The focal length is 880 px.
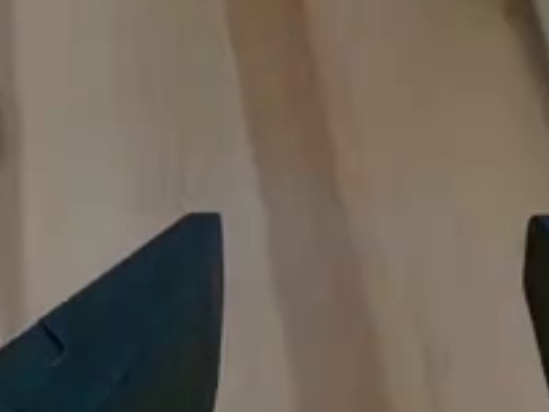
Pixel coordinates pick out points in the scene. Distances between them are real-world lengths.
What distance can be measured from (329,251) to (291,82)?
0.206ft

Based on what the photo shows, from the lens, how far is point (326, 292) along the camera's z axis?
0.938 ft

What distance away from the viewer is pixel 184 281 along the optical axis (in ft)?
0.280

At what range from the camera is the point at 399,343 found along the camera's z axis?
0.284m

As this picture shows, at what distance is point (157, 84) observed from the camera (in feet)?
0.995

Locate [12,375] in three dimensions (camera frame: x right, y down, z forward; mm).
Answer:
(-20, 13, 68)

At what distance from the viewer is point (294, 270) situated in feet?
0.942

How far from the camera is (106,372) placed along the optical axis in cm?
6.8

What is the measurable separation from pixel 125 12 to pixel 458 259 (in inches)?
5.74

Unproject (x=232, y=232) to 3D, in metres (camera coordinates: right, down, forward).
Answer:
(-0.013, 0.008, 0.289)

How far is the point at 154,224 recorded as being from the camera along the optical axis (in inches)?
11.31

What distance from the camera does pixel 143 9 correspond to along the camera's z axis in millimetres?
312

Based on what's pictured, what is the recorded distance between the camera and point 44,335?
7.5 centimetres

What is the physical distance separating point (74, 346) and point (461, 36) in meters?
0.275

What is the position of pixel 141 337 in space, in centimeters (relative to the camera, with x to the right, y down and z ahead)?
(-1.1, 1.1, 7.4)

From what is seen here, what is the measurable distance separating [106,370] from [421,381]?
224 mm
